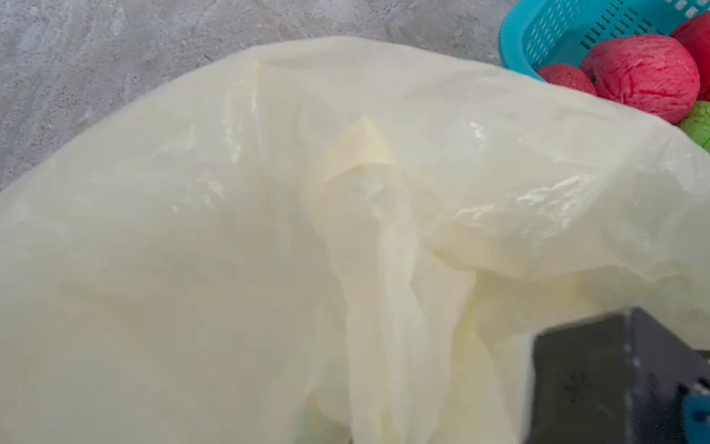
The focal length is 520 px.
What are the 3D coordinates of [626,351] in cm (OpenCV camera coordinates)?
(4.9, 2.1, 9.6)

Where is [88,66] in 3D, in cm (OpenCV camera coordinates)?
(-17.8, -10.0, 35.1)

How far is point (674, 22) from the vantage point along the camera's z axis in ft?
1.363

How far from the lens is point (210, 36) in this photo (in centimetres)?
36.7

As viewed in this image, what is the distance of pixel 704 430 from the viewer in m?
0.095

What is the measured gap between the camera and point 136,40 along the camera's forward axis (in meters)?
0.359

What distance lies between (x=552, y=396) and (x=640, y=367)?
0.057 feet

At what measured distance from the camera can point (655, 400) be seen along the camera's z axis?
3.71 inches

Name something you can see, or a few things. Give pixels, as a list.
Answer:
- yellow bag [172,266]

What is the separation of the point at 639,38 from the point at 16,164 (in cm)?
41.5

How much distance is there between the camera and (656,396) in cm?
9.4

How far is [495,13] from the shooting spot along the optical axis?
1.323 feet

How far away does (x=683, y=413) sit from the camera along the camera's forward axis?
0.097 meters
